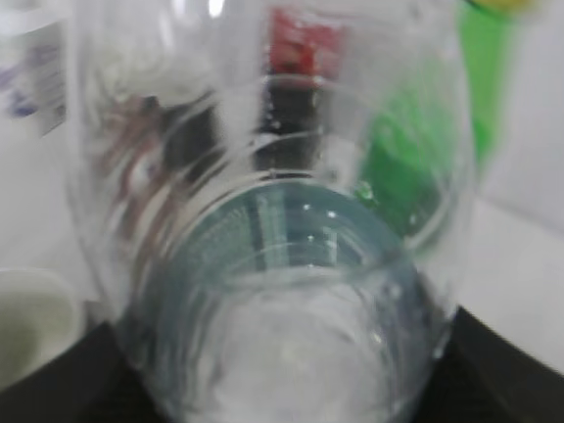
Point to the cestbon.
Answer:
(271, 228)

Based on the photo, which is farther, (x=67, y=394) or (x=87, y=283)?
(x=87, y=283)

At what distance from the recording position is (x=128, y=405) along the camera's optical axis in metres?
0.073

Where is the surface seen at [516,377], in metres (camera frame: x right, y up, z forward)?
(0.035, -0.025, 0.071)

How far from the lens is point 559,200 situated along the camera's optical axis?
0.376 meters

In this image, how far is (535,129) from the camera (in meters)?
0.360

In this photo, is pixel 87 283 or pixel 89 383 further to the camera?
pixel 87 283

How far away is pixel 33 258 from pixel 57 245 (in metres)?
0.017

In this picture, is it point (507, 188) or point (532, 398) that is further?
point (507, 188)

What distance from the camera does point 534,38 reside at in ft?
1.060

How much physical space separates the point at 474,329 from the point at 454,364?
0.045ft

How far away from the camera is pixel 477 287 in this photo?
0.328 meters

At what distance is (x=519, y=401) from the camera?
0.213ft

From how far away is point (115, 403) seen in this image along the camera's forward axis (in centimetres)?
6.8

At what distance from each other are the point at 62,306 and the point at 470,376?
264mm

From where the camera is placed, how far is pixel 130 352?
3.19 inches

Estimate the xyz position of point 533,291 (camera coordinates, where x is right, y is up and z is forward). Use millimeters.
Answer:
(172, -55, 329)

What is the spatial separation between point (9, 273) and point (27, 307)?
27 millimetres
